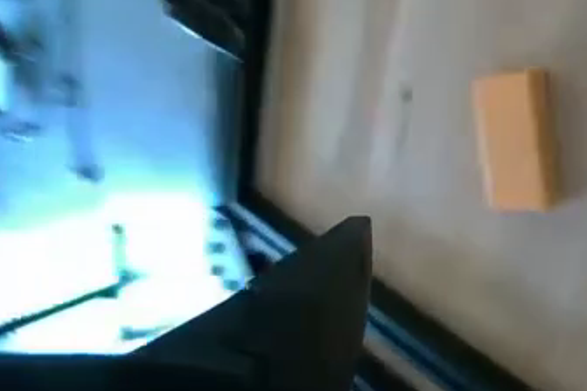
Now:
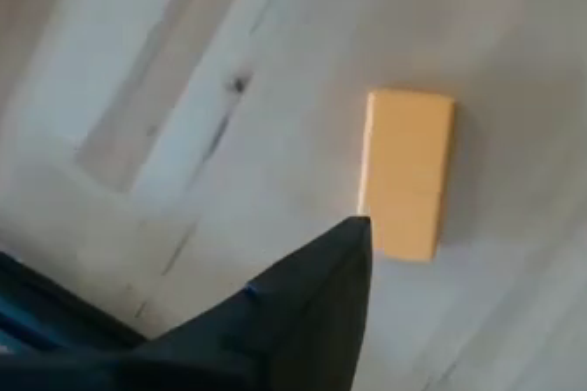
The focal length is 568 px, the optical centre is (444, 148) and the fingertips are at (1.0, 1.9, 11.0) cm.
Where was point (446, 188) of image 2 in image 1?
[552, 144]
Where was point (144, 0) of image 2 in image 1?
[349, 52]
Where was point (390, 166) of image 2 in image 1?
[498, 134]
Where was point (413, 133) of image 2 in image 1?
[508, 106]
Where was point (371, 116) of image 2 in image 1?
[478, 98]
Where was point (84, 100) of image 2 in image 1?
[333, 128]
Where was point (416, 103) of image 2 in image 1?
[507, 82]
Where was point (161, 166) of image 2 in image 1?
[377, 166]
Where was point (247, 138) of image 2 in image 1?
[419, 134]
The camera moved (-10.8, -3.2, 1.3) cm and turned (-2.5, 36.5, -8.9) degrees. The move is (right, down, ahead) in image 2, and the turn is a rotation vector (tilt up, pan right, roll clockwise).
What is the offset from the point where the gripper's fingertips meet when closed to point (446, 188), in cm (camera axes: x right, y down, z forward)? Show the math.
Same point in image 1: (552, 144)
Lens distortion: small
Corrected for the turn = (552, 144) rotated by (2.5, -36.5, 8.9) degrees = (173, 104)
Disparity in x = 173 - 446 = -273 px
Pixels from centre = 173 - 444 = -271 px
Depth = (focal length * move right - pixels from centre * move ahead) / disparity = (568 * (-10.8) - (-271) * 1.3) / (-273) = (-6134.4 - (-352.3)) / (-273) = -5782.1 / (-273) = 21.2 cm
Right of the camera = (x - centre x) * depth / focal length = (446 - 444) * 21.2 / 568 = 0.1 cm
Down from the camera = (y - centre y) * depth / focal length = (188 - 148) * 21.2 / 568 = 1.5 cm
From the fingertips = (right, down, depth) - fingertips = (0.1, 1.5, 21.2) - (1.0, 1.9, 11.0) = (-0.9, -0.4, 10.2) cm
Would closing now pinch that exact spot? no
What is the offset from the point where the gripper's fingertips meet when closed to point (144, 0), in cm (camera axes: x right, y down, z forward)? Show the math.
Same point in image 1: (349, 52)
Lens distortion: small
Corrected for the turn = (349, 52) rotated by (2.5, -36.5, 8.9) degrees = (-116, -75)
Disparity in x = -116 - 144 = -260 px
Pixels from centre = -116 - 444 = -560 px
Depth = (focal length * move right - pixels from centre * move ahead) / disparity = (568 * (-10.8) - (-560) * 1.3) / (-260) = (-6134.4 - (-728)) / (-260) = -5406.4 / (-260) = 20.8 cm
Right of the camera = (x - centre x) * depth / focal length = (144 - 444) * 20.8 / 568 = -11.0 cm
Down from the camera = (y - centre y) * depth / focal length = (0 - 148) * 20.8 / 568 = -5.4 cm
From the fingertips = (right, down, depth) - fingertips = (-11.0, -5.4, 20.8) - (1.0, 1.9, 11.0) = (-12.0, -7.3, 9.8) cm
Would closing now pinch that exact spot? no
